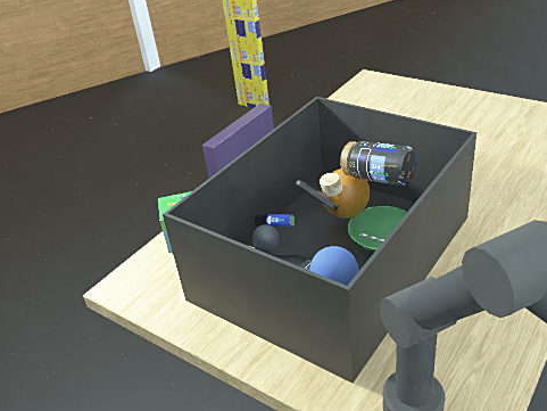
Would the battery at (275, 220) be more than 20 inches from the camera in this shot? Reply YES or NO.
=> YES.
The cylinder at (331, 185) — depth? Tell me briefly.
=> Estimated at 36.3 inches.
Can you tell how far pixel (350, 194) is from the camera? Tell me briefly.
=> Roughly 37.6 inches.
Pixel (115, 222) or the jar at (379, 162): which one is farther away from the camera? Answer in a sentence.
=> The farther one is pixel (115, 222).
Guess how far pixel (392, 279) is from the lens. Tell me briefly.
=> Close to 31.0 inches.
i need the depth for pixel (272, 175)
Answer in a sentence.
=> It's 40.2 inches away.
